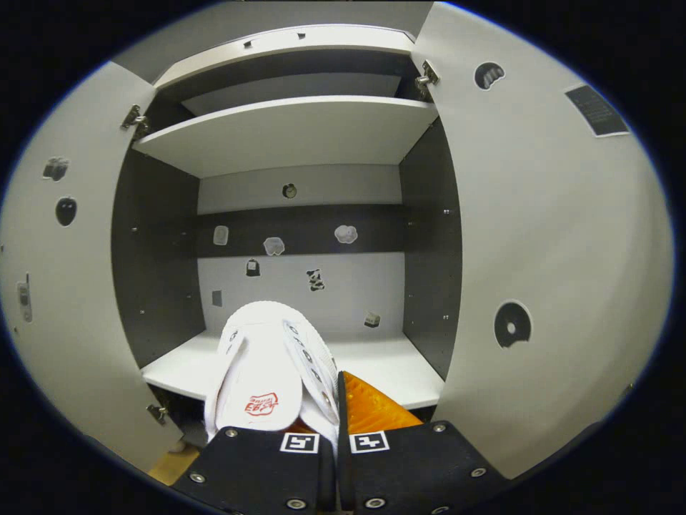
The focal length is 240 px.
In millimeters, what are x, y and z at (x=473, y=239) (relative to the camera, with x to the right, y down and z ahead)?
(130, -21, 201)

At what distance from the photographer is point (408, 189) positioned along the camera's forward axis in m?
0.46

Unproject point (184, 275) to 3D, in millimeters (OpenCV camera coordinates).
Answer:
(-367, 44, 436)

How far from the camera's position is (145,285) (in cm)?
29.9

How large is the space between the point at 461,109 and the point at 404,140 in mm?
222

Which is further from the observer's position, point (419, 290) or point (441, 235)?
point (419, 290)

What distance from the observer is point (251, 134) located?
12.58 inches

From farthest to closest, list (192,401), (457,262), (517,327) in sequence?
(192,401)
(457,262)
(517,327)

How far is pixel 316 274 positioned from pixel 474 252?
1.231ft

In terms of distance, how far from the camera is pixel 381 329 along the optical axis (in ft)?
1.75

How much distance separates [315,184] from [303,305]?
0.32 m

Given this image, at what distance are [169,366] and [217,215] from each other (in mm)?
409

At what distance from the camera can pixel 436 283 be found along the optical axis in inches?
13.63

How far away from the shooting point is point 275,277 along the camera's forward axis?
514 millimetres

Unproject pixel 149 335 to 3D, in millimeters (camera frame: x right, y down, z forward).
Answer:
(-358, 163, 288)

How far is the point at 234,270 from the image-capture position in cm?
50.7

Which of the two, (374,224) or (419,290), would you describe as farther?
(374,224)

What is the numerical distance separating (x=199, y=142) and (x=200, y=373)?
1.523 feet

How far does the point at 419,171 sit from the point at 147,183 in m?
0.52

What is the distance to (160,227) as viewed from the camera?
0.35 meters

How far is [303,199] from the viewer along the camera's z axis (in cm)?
50.9

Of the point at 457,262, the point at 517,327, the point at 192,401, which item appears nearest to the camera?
the point at 517,327

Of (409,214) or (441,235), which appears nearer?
(441,235)
